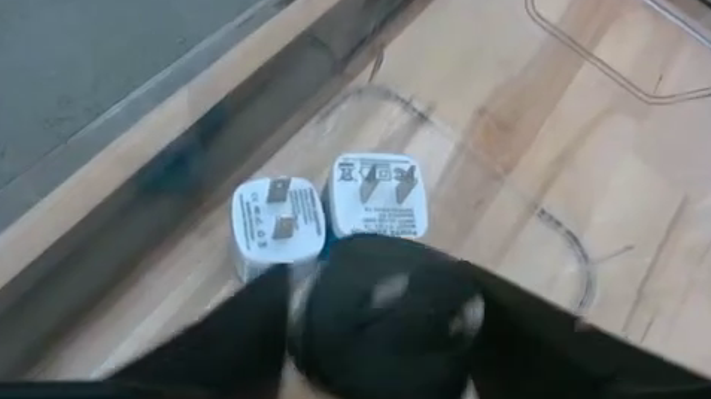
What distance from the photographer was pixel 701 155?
267 mm

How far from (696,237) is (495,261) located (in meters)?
0.113

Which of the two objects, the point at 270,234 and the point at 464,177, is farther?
the point at 464,177

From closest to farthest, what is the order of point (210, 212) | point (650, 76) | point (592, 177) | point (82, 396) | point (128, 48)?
point (82, 396) → point (210, 212) → point (592, 177) → point (650, 76) → point (128, 48)

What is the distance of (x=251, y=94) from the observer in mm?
207

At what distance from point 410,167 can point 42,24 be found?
124.8 cm

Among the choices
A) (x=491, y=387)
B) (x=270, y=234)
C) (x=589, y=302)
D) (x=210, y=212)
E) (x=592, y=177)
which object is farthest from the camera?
(x=592, y=177)

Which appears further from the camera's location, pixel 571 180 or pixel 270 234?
pixel 571 180

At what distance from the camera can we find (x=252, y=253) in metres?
0.152

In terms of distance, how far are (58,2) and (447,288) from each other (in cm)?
135.6

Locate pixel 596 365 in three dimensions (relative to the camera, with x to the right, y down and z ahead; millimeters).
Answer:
(31, 21, 62)

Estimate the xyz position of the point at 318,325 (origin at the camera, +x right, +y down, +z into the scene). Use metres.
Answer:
(-0.007, 0.023, 0.089)

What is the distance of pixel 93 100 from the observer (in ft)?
3.400

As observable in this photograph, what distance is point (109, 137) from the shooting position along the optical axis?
0.605ft

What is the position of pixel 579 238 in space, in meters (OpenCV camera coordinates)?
(0.103, 0.018, 0.228)

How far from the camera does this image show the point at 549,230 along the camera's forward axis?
22.5cm

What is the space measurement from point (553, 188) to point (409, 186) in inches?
3.99

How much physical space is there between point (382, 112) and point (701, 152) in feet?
0.591

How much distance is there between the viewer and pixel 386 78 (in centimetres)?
23.6

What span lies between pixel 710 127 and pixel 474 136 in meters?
0.148

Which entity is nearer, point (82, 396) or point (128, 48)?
point (82, 396)

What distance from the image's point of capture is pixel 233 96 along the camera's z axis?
20.0cm

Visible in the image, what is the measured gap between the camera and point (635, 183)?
24.9 centimetres
